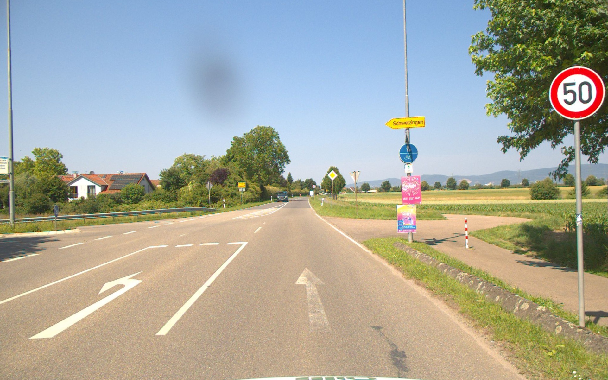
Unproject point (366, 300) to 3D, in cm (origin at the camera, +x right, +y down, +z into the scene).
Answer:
(80, 152, 714)

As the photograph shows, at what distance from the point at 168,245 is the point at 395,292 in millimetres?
9889

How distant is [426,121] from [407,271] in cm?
777

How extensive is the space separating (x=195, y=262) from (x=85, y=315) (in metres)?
4.93

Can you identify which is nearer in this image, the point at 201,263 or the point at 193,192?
the point at 201,263

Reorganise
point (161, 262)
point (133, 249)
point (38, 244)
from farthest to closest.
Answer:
point (38, 244) > point (133, 249) > point (161, 262)

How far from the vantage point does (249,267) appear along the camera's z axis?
1047 centimetres

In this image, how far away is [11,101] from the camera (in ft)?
84.2

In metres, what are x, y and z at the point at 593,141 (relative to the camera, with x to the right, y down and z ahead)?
(7.53, -1.15, 13.54)

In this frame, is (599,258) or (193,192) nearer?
(599,258)

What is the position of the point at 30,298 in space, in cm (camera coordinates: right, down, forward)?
(-436, 166, 800)

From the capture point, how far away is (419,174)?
16070 millimetres

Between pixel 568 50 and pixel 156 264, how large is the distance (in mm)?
9643

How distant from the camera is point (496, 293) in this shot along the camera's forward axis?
6.99m

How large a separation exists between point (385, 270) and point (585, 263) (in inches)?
270

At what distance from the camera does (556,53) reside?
10.2 metres

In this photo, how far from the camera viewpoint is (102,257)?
13.4m

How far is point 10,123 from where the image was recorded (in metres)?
25.6

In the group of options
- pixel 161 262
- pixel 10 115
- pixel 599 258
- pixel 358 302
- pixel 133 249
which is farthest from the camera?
pixel 10 115

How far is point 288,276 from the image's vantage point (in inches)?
362

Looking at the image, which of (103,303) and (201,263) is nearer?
(103,303)

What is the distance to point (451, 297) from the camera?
7.03 metres

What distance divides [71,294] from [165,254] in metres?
5.15
